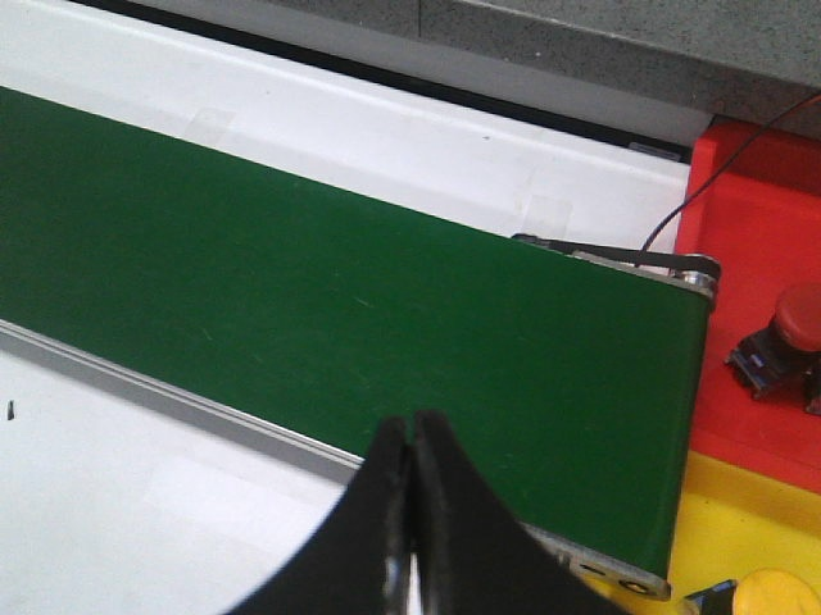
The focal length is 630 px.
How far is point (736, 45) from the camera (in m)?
0.405
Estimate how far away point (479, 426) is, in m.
0.306
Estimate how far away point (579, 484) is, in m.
0.290
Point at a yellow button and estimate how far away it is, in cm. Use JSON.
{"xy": [765, 592], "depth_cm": 25.8}
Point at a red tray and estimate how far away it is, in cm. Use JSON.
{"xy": [757, 221], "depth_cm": 44.6}
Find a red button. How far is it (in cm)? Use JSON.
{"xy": [799, 301], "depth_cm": 32.7}
